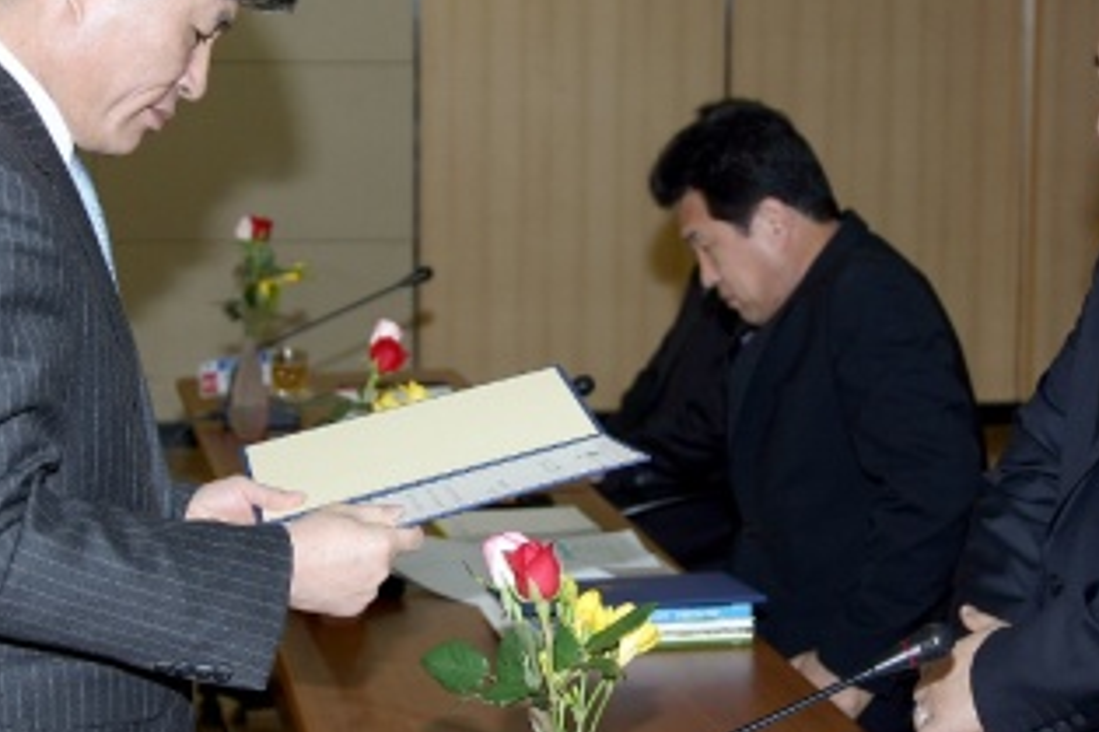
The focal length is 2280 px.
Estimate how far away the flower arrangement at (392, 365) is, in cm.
430.5
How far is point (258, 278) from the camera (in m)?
4.617
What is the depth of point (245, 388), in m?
4.547
